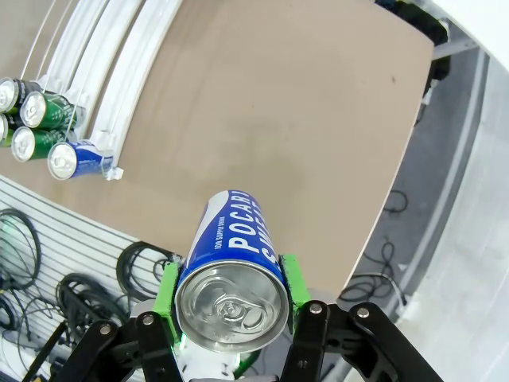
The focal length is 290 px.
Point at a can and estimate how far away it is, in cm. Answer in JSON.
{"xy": [231, 270], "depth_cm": 11.3}
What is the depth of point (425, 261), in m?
1.562
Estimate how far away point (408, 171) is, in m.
1.526
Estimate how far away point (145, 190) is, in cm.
48.8
